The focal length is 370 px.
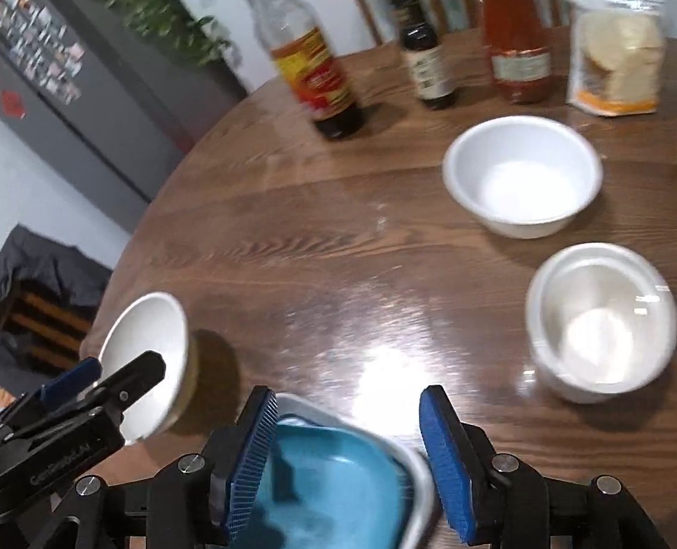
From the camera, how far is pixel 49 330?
75.4cm

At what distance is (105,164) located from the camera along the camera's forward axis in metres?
1.245

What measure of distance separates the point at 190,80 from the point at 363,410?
4.405 ft

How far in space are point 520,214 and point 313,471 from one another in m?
0.243

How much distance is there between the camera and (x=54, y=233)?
1.415 meters

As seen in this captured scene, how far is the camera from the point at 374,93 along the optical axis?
0.439 meters

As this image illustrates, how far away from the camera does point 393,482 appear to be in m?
0.174

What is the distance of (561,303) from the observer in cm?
18.8

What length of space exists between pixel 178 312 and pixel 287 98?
40.7 cm

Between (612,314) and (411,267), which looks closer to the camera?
(612,314)

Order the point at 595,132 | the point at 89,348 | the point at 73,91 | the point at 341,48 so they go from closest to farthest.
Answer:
the point at 595,132
the point at 89,348
the point at 73,91
the point at 341,48

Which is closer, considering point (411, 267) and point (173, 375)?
point (411, 267)

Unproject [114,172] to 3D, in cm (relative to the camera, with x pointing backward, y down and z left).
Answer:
(-129.6, -44.6, 95.0)

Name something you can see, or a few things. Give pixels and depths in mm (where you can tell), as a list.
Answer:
- blue square plate (323, 516): 195 mm
- large bowl (147, 323): 317 mm
- snack bag (616, 44)
- white square plate (421, 493): 171 mm

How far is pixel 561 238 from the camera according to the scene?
237 mm

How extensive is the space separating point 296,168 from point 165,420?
0.994 ft

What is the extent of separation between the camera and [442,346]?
235 millimetres

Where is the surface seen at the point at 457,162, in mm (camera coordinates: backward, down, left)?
(-256, -86, -89)
